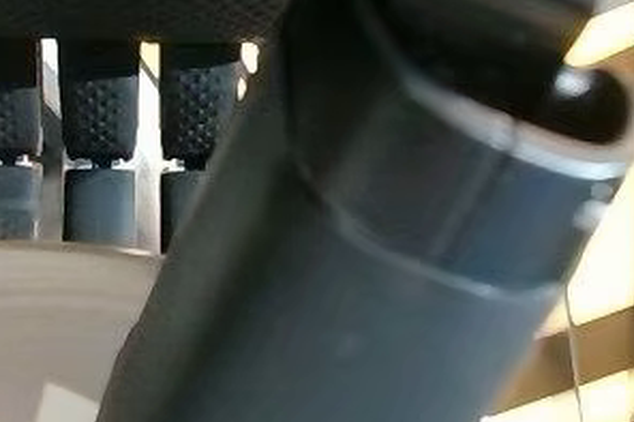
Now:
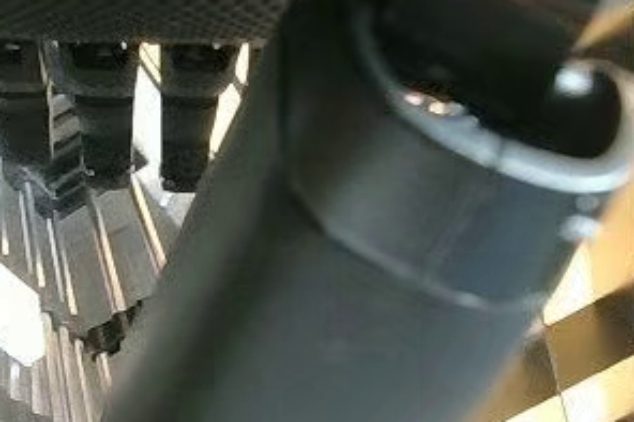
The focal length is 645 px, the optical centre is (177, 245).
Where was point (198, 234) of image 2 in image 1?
on the gripper
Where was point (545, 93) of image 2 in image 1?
on the gripper
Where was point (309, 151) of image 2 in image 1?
on the gripper
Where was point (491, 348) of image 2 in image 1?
on the gripper
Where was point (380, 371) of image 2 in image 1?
on the gripper
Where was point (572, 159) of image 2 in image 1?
on the gripper
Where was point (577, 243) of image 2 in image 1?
on the gripper
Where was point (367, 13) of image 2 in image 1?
on the gripper
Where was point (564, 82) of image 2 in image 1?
on the gripper
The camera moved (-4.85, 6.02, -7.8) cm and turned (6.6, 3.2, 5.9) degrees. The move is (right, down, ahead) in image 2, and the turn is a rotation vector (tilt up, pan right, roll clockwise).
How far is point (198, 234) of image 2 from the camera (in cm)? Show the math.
Same point in image 1: it moves with the camera, so can't triangulate
Estimated depth ≈ 5.9 cm
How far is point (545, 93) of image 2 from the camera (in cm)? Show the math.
Same point in image 1: it moves with the camera, so can't triangulate
Estimated depth ≈ 4.9 cm
